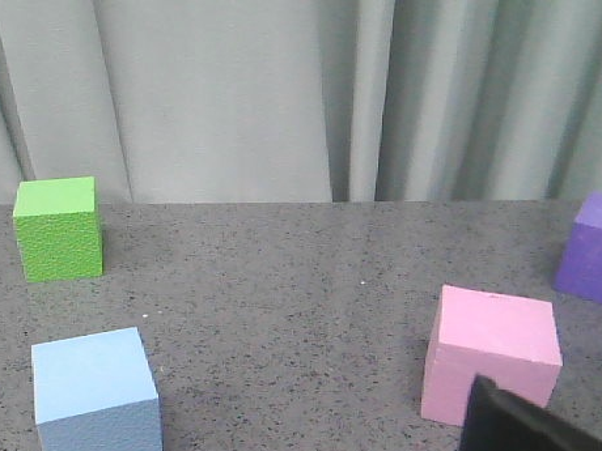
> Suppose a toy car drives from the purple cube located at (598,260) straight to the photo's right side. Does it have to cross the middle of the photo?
no
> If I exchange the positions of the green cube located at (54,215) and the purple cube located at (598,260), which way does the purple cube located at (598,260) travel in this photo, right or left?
left
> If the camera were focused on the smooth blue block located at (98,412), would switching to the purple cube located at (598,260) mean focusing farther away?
yes
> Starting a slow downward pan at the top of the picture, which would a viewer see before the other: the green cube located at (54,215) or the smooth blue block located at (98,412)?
the green cube
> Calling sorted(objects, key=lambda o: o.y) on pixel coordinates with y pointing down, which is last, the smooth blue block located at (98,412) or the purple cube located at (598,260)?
the smooth blue block
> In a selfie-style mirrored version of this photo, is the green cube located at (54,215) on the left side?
no
